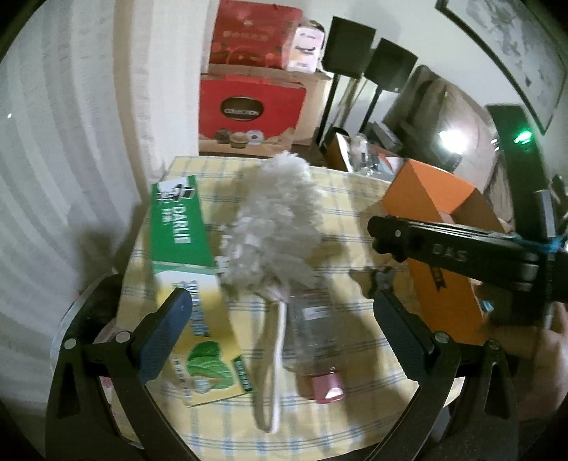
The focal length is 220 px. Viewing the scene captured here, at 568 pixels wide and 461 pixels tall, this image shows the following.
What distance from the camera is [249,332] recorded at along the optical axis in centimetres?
19.0

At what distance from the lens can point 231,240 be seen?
18.9 cm

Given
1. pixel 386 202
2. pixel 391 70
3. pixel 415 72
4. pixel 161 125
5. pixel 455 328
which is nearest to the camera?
pixel 455 328

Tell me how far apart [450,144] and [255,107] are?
0.692 m

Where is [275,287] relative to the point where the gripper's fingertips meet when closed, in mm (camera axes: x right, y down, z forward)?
(-6, 18, 63)

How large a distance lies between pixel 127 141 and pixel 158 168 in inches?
2.79

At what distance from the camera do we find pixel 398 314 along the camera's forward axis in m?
0.079

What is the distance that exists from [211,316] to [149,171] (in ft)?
0.849

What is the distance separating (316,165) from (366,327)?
57.7 cm

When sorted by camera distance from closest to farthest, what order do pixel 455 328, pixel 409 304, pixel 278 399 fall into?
1. pixel 278 399
2. pixel 455 328
3. pixel 409 304

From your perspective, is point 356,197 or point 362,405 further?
point 356,197

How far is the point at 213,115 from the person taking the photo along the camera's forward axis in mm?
520

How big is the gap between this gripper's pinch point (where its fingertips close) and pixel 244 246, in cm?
6.5

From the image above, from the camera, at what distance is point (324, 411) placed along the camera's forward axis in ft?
0.489

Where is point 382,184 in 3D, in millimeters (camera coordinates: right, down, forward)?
(195, -86, 386)

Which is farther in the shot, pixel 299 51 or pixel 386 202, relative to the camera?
pixel 299 51

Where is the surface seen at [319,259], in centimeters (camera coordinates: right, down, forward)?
(4.4, 3.7, 25.7)

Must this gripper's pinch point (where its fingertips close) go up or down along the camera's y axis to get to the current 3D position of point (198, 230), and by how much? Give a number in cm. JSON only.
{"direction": "up", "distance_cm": 3.3}

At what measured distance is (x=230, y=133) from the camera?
57.3 centimetres

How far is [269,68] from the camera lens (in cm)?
50.0

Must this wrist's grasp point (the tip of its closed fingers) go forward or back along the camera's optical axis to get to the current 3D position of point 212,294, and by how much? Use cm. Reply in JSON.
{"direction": "forward", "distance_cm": 3.4}

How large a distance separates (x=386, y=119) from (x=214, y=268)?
121.5 cm

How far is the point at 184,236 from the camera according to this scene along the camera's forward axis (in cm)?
19.0

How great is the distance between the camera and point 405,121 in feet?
2.970

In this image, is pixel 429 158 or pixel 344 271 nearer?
pixel 344 271

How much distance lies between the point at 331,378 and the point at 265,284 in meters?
0.105

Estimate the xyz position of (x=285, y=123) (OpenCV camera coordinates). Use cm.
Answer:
(1.0, -29.8, 57.1)
